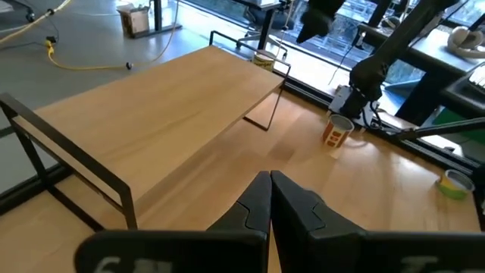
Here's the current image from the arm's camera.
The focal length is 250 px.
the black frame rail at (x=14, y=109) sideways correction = Left: 265 mm
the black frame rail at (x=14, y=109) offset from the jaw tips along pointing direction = 165 mm
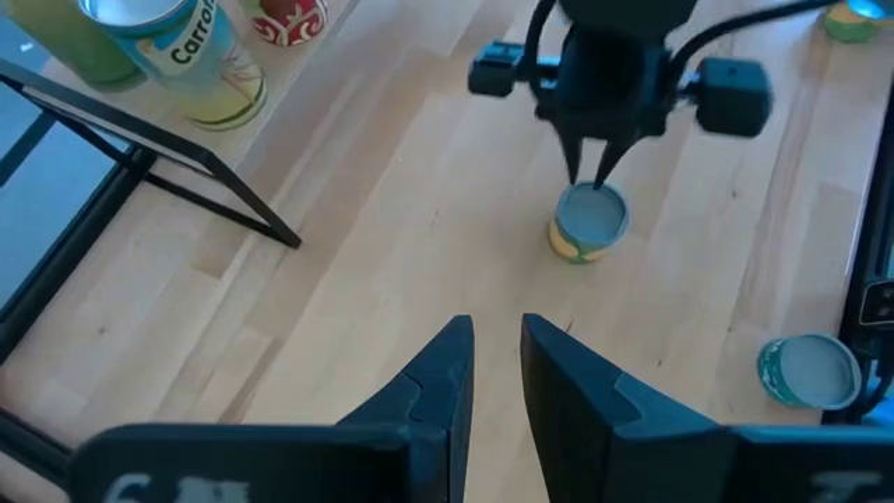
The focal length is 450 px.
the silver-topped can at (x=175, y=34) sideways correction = Left: 171 mm
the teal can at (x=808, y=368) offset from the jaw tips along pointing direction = 233 mm
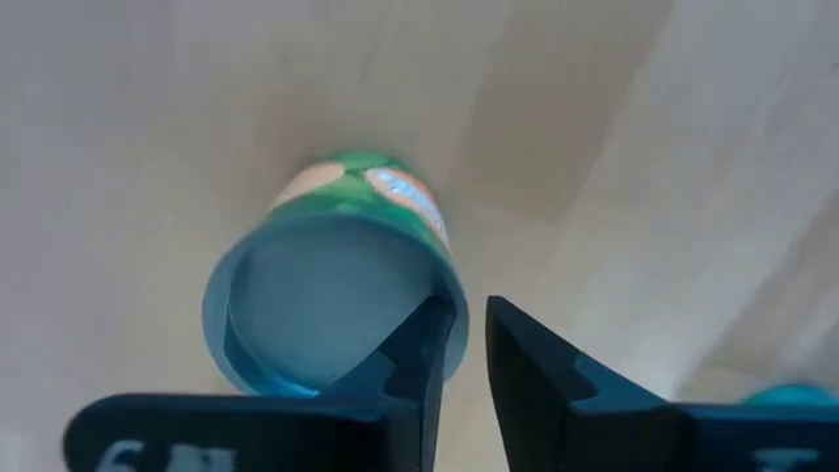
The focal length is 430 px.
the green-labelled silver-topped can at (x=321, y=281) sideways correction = Left: 37 mm
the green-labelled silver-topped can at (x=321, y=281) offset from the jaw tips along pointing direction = 6 mm
